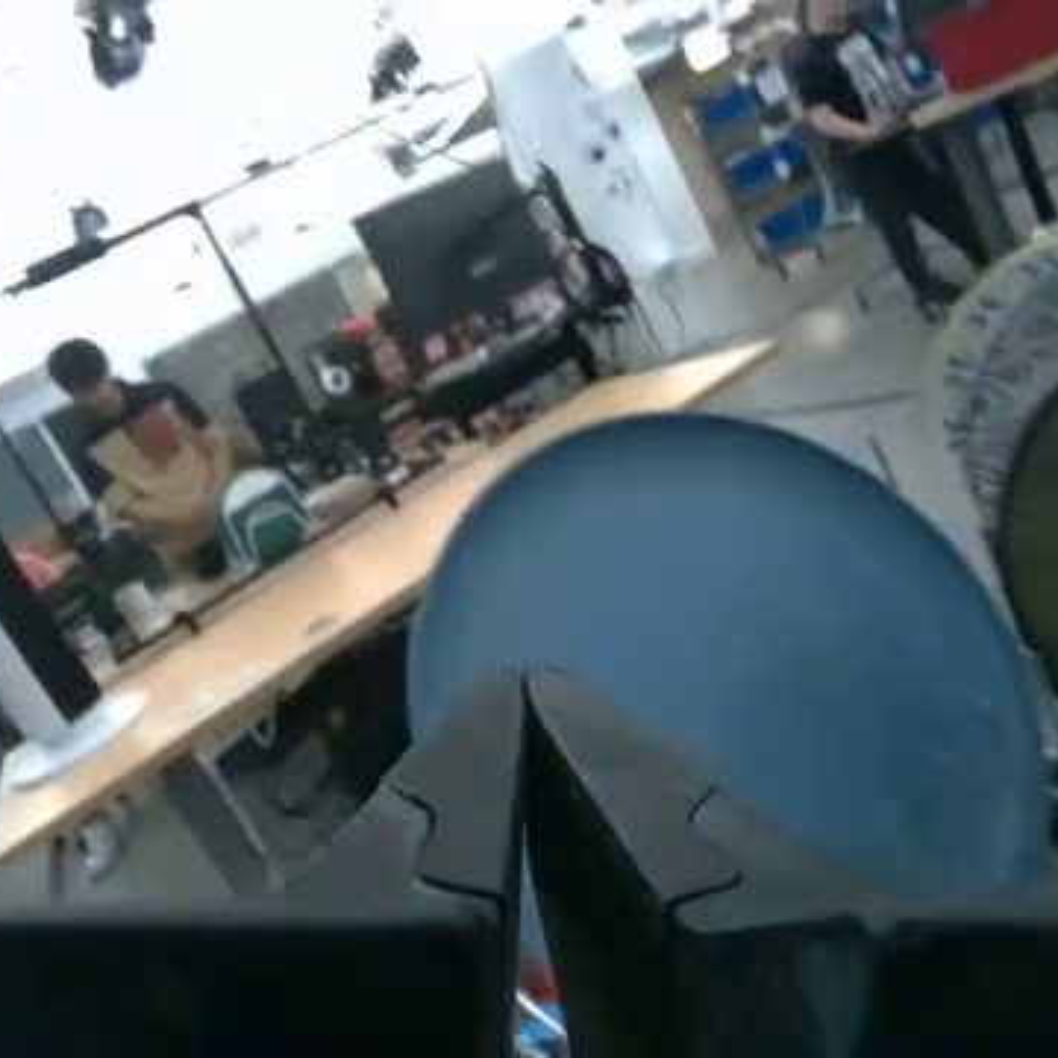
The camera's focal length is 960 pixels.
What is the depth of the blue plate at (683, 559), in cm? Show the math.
Real size ≈ 25.7 cm
Opposite edges: (453, 533), (1038, 730)
Size in the image = √((1038 − 453)² + (730 − 533)²) = 617 px
Distance = focal length × real size ÷ size in the image = 960 × 25.7 ÷ 617 = 40.0 cm
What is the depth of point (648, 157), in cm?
499.5
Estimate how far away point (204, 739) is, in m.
1.596
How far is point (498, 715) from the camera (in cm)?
9.0
